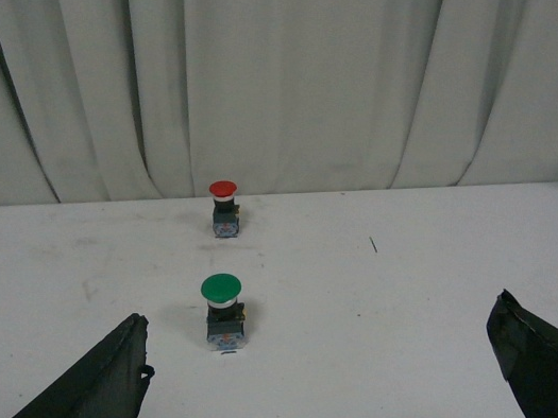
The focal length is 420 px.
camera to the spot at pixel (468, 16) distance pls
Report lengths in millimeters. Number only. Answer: 572
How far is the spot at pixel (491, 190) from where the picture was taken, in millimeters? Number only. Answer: 731
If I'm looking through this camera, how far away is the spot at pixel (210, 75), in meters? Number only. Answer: 0.579
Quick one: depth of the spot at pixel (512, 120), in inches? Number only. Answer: 26.1
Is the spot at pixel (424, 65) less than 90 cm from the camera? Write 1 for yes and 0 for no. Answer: 1
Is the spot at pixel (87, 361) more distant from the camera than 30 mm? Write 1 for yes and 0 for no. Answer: 1
